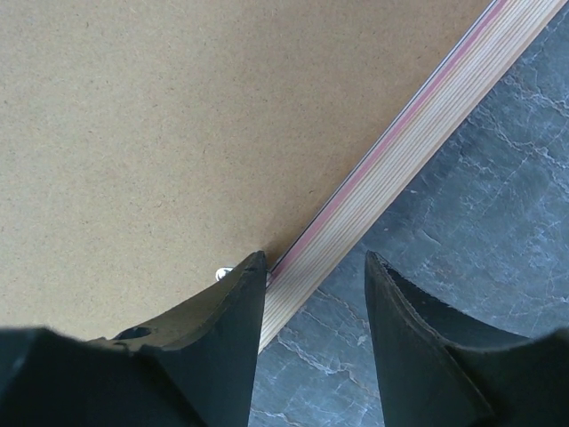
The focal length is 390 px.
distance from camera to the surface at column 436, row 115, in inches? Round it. Approximately 5 in.
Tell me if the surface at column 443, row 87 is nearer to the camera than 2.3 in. No
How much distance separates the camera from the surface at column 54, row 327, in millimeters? 179 mm.
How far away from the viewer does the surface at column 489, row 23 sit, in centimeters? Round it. Looks like 13 cm.
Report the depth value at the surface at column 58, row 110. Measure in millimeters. 152 mm, roughly.
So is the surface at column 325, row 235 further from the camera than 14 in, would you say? No
